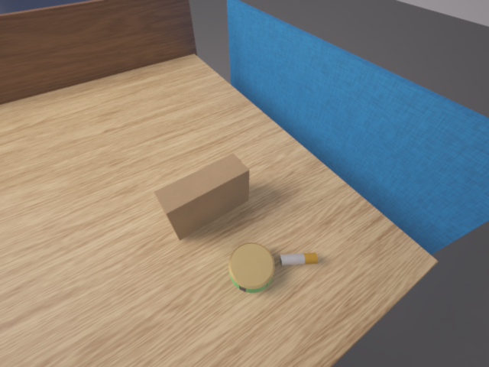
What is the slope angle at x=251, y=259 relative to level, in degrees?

0 deg

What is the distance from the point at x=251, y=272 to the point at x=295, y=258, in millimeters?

91 mm

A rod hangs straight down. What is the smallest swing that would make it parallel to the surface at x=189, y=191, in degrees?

90 deg

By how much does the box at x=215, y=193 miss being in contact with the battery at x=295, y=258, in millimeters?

146 mm

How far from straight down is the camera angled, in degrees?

38 deg

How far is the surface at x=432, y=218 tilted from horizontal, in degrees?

90 deg

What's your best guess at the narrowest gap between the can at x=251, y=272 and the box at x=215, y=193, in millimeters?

92 mm

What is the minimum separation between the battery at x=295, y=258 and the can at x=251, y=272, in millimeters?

14 mm

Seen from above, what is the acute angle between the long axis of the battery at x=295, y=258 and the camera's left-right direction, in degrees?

4 deg

